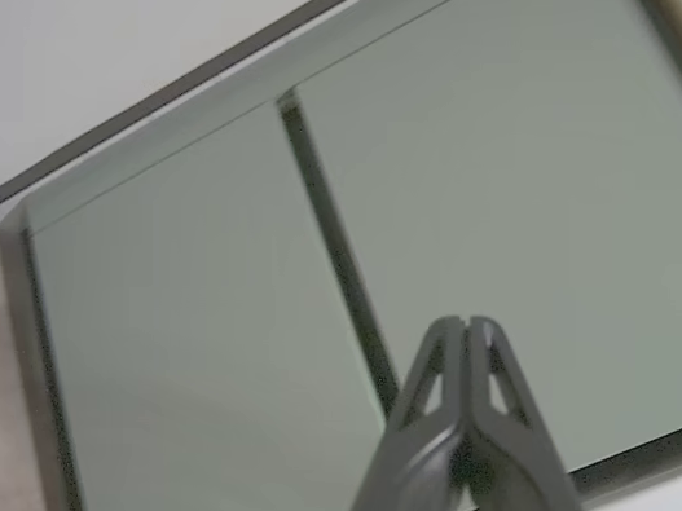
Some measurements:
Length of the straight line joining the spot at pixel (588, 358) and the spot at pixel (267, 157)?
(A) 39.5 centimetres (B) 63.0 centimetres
(A) 39.5 centimetres
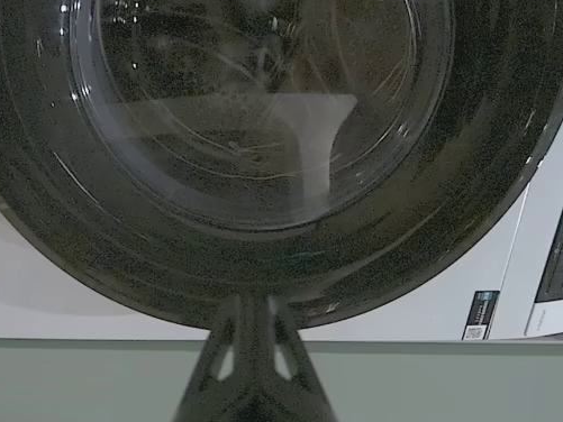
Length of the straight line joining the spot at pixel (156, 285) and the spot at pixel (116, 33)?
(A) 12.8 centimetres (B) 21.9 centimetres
(B) 21.9 centimetres
